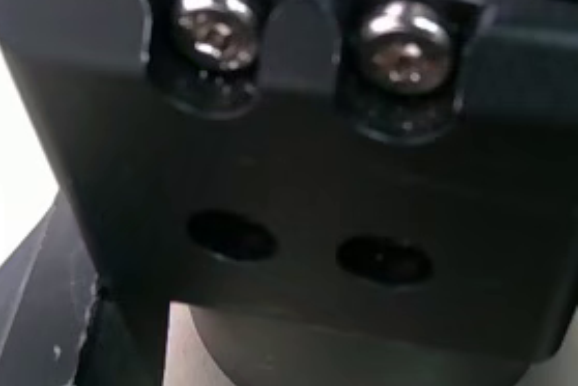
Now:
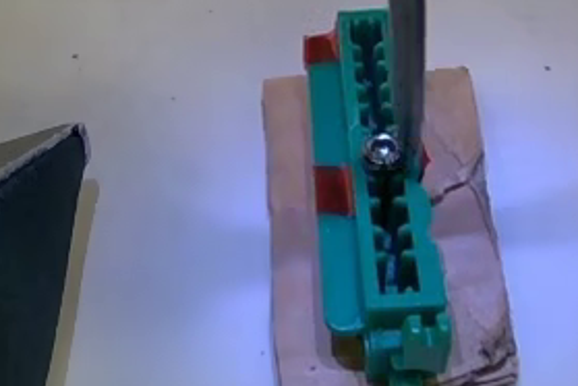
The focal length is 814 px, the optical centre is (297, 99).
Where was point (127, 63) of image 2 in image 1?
out of view
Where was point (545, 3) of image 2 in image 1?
out of view
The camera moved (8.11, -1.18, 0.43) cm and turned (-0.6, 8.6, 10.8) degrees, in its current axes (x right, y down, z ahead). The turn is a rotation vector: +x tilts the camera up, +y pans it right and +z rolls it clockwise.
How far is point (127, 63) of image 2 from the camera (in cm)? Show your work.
Match in image 1: out of view, so can't triangulate
Depth ≈ 12.1 cm
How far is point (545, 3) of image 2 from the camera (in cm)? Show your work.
Match in image 1: out of view, so can't triangulate
Depth ≈ 12.5 cm
